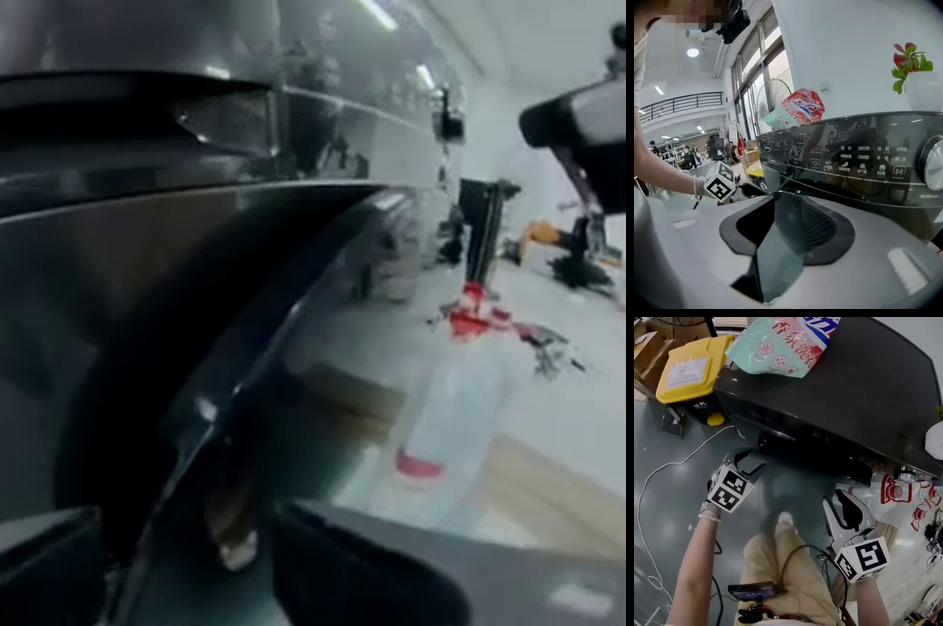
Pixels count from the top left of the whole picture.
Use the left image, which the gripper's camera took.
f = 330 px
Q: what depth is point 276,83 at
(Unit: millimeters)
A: approximately 142 millimeters
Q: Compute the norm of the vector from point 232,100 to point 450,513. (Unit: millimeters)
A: approximately 821 millimeters
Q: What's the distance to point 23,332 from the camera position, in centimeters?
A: approximately 8.5 centimeters
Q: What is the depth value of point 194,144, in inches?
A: approximately 5.0 inches
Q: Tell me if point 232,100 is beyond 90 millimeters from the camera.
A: yes
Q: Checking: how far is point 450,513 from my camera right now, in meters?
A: approximately 0.680 meters
